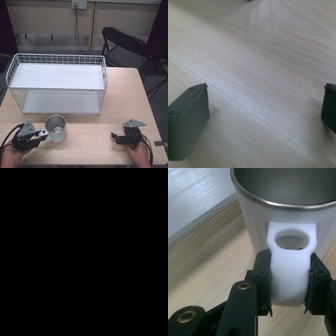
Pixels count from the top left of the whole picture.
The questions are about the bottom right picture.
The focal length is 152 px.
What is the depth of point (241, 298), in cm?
6.1
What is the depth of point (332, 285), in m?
0.069
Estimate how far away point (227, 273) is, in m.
0.170
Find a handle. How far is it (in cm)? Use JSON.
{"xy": [290, 269], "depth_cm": 7.9}
